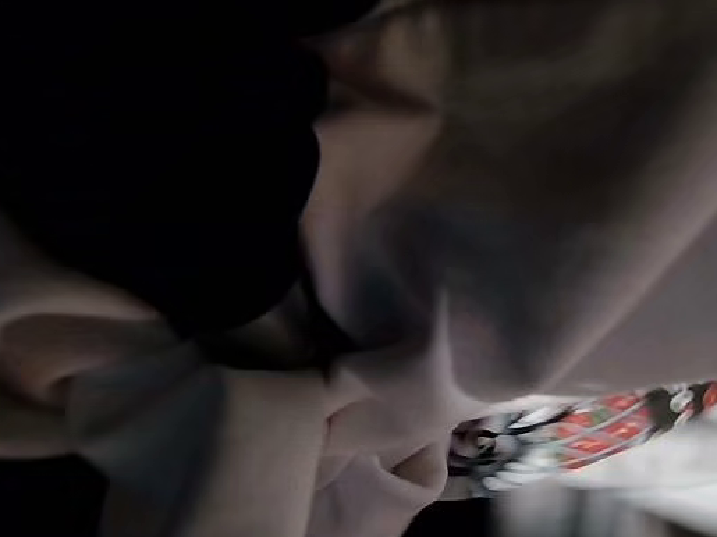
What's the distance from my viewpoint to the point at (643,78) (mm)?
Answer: Seen from the camera, the point at (643,78) lies at a depth of 76 mm.
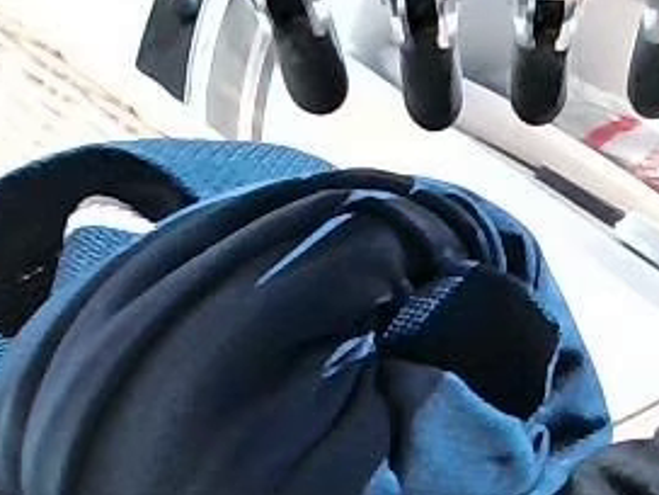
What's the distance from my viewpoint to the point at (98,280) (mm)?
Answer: Seen from the camera, the point at (98,280) lies at a depth of 151 mm.
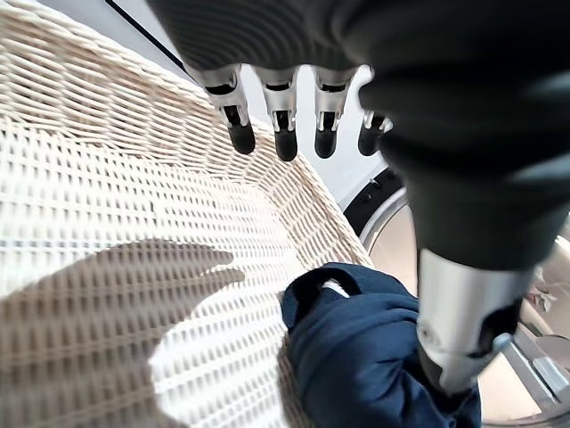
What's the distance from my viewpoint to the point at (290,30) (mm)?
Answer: Seen from the camera, the point at (290,30) lies at a depth of 69 mm.
